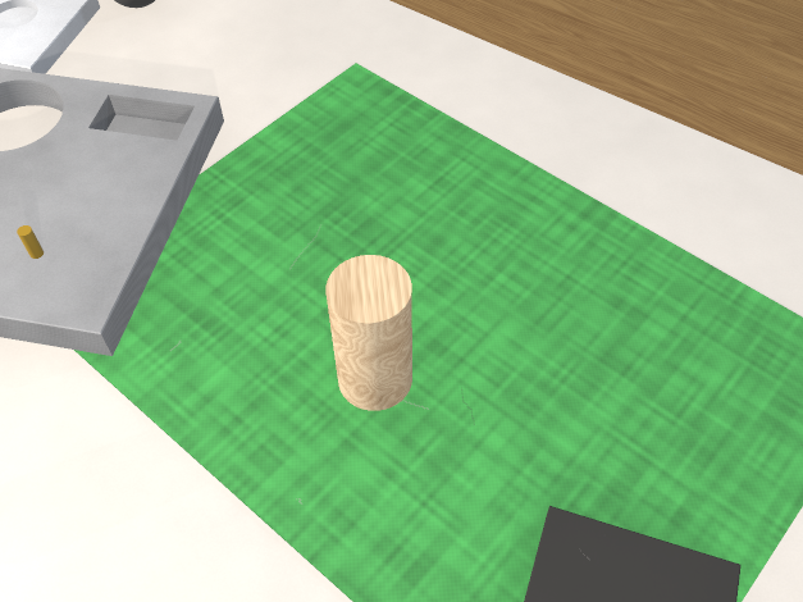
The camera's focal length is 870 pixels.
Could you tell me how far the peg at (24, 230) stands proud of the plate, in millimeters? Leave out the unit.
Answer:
14
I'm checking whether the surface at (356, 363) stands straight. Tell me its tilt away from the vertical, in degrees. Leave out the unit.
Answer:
0
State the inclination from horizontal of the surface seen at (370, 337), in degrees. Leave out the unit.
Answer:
90
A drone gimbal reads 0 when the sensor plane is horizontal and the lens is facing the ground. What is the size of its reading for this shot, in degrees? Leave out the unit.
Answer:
37
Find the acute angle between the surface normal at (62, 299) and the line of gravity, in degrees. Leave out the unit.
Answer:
0
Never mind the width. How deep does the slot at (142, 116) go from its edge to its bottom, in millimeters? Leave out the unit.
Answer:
12
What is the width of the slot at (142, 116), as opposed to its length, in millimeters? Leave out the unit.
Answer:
24
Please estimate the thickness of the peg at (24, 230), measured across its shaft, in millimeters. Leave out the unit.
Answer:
6
